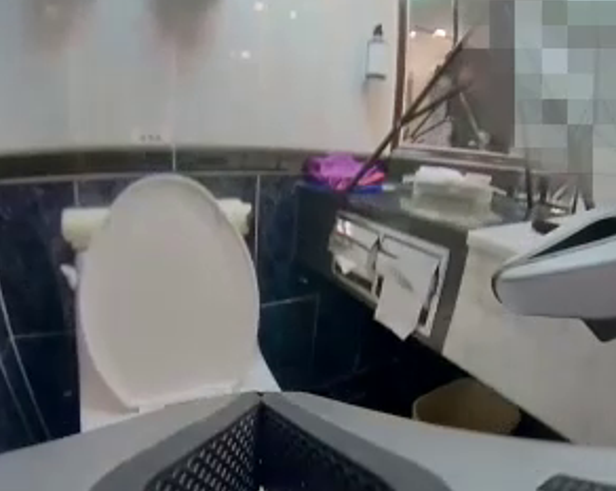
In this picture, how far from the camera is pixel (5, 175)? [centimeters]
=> 51.1 centimetres.
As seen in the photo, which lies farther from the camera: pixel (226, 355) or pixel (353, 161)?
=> Pixel (353, 161).
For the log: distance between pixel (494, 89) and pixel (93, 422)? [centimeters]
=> 143.8 centimetres.
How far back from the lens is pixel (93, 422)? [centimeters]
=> 50.0 centimetres.
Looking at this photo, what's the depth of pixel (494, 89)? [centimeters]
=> 95.2 centimetres.
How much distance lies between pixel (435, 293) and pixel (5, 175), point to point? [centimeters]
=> 92.7 centimetres.
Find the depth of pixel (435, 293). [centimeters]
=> 55.4 centimetres.
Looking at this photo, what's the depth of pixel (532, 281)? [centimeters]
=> 15.4 centimetres.
